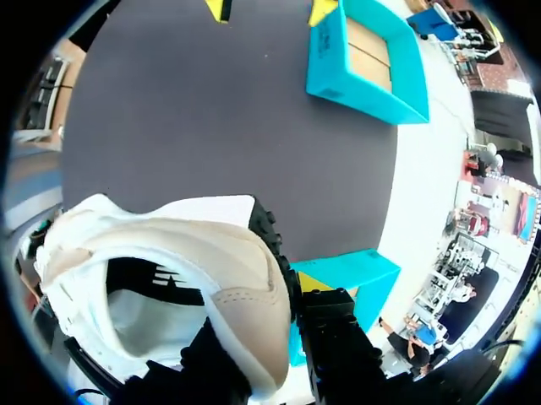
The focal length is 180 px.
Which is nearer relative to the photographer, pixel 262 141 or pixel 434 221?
pixel 262 141

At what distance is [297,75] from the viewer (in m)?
0.311

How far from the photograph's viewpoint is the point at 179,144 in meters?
0.283

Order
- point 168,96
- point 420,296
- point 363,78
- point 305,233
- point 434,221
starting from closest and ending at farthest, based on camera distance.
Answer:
point 363,78
point 168,96
point 305,233
point 434,221
point 420,296

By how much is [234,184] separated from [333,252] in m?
0.323

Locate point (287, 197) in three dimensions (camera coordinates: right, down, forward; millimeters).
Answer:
(12, -21, 386)

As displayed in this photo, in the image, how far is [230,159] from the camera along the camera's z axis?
0.324 metres

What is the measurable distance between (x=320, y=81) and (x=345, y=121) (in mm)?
132

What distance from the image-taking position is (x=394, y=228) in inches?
69.45

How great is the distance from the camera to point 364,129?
400 mm

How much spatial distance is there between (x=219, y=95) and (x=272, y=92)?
0.108 m

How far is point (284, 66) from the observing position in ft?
0.972

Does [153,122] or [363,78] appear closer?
[363,78]

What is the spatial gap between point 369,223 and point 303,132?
1.090ft

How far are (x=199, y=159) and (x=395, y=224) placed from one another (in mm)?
2071

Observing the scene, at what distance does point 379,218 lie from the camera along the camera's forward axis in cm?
50.5

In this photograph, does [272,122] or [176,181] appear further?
[272,122]

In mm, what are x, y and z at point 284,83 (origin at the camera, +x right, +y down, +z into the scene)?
(4, -264, 310)

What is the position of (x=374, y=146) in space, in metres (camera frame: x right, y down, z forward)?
(0.256, -0.170, 0.425)

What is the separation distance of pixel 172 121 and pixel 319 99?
317mm

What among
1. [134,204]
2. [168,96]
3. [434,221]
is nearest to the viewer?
[168,96]

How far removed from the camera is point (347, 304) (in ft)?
0.232

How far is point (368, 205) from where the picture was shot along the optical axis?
1.544 ft
